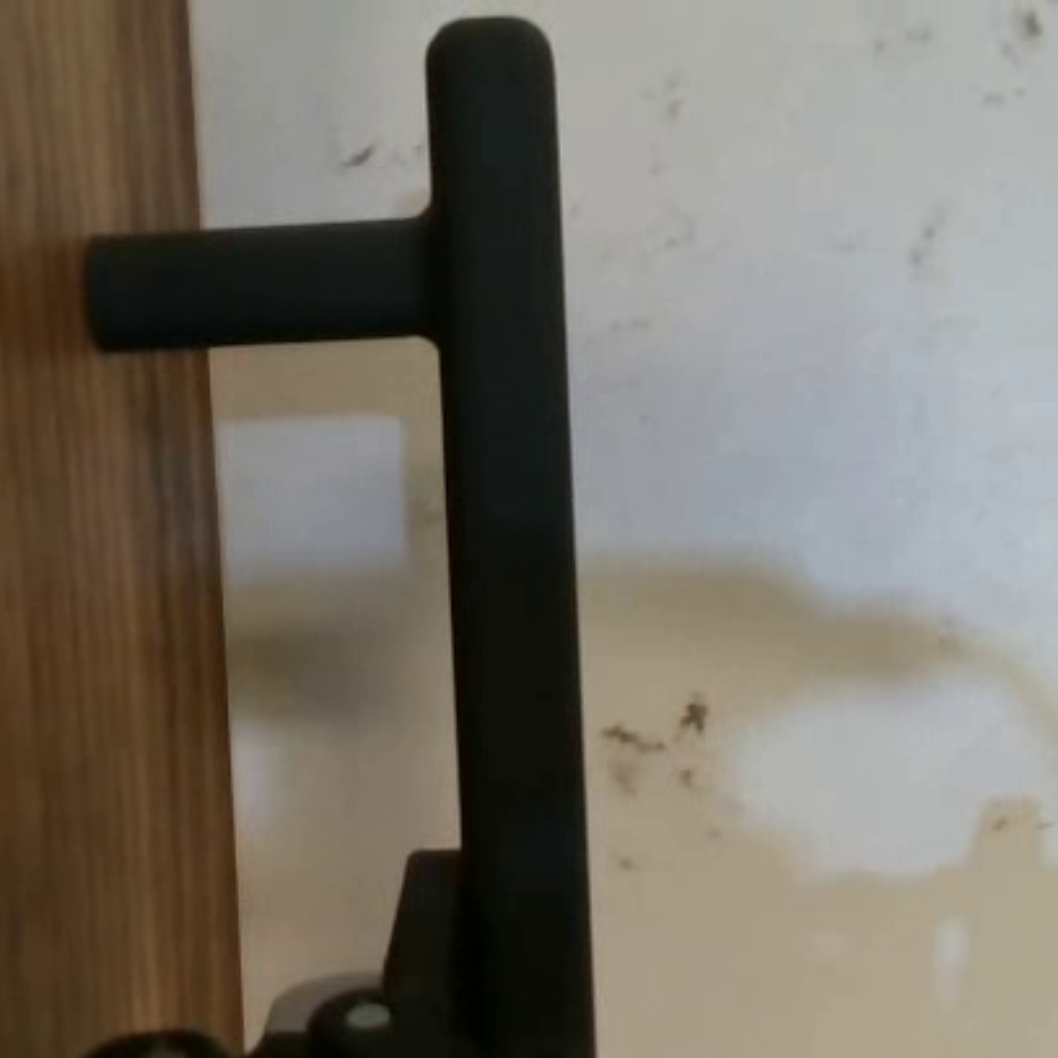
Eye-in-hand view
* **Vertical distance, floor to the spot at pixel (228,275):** 7 cm.
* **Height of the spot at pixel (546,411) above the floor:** 7 cm.
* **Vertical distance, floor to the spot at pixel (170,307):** 7 cm.
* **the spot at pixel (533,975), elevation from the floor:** 7 cm.
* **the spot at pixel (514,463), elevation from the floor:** 7 cm.
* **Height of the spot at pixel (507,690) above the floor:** 7 cm.
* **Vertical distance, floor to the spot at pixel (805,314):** 0 cm.
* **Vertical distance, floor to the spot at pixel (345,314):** 7 cm.
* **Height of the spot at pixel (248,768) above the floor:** 0 cm.
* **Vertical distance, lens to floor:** 25 cm.
